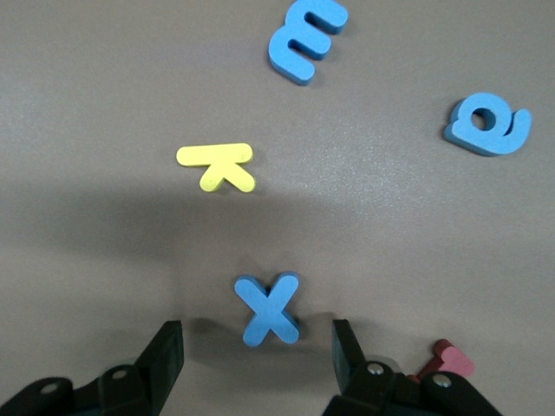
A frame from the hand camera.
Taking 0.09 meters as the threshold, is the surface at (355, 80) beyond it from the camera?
yes

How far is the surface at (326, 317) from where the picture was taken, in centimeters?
15.7 centimeters

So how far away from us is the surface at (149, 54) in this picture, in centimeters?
15.1 centimeters

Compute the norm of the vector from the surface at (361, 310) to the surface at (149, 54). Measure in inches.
6.0 inches

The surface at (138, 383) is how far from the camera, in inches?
4.2 inches

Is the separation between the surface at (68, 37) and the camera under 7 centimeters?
no

